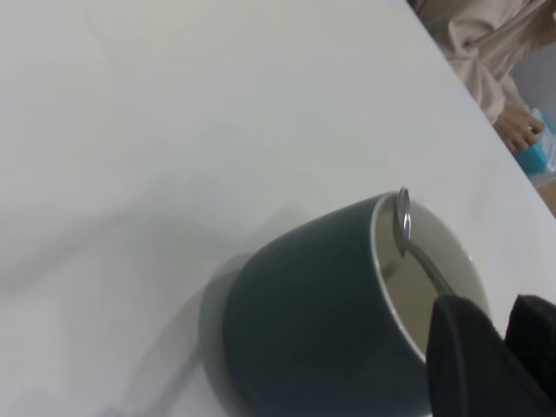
Checking: how far is the bowl seen at column 313, row 304 from my camera right now?
18.8 cm.
I want to know how far pixel column 65, row 251 is from the camera.
20.1 cm.
So how far away from us is pixel column 75, row 54 in this picture?
24.5 cm.
What's the front-to-back distance from pixel column 38, row 93 to pixel column 406, row 158, relative to the camera?
23.1 cm.
distance from camera to pixel column 110, row 154?
23.6 cm.
